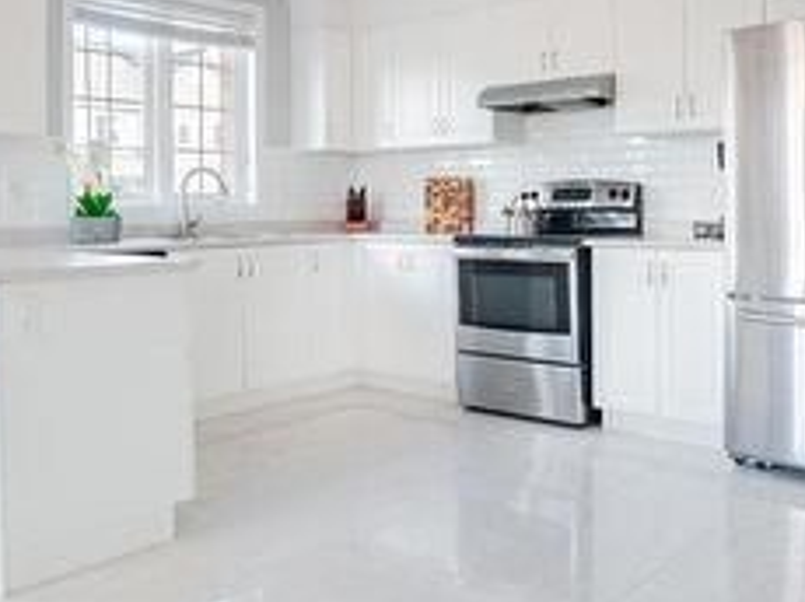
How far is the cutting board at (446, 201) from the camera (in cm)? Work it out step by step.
Edge pixels: (449, 175), (449, 235)
Physical size ≈ 34.8 cm
Size in the image = 235 - 175 = 60 px
Focal length ≈ 940 px
Distance from the camera = focal length · physical size / size in the image = 940 · 34.8 / 60 = 545.2 cm
